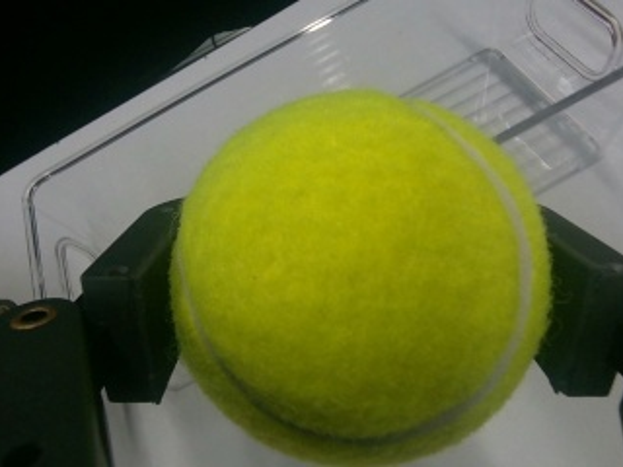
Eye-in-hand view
Would you say the tennis ball at (359, 271) or the surface at (513, 102) is farther from the camera? Format: JSON
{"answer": "surface at (513, 102)"}
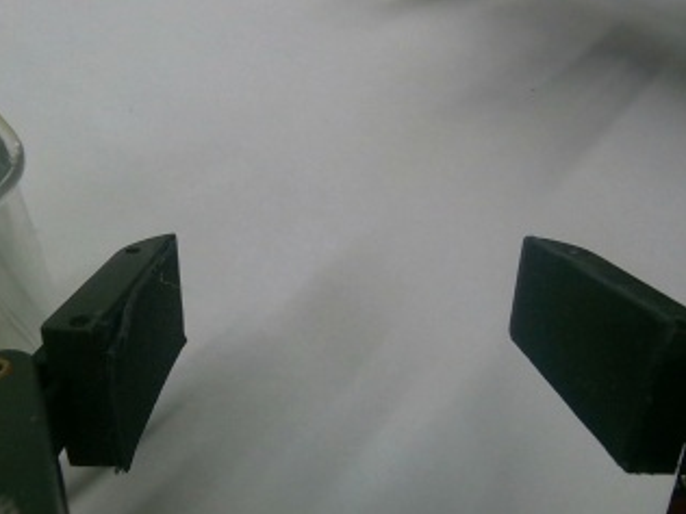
Would you say the surface at (630, 480) or the surface at (671, 159) is farther from the camera? Format: JSON
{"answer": "surface at (671, 159)"}
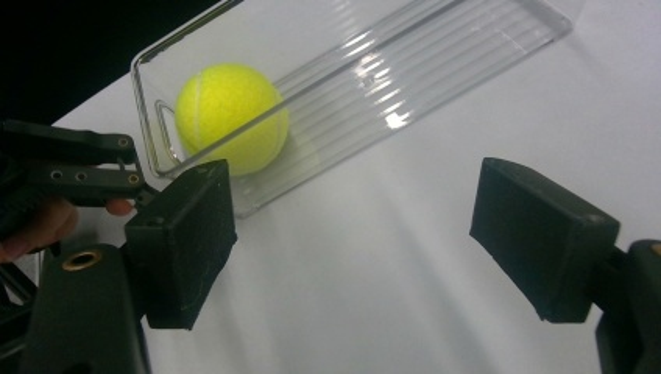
Would you say the ball at (231, 116) or the tray at (437, 70) is farther from the camera? Format: JSON
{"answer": "tray"}
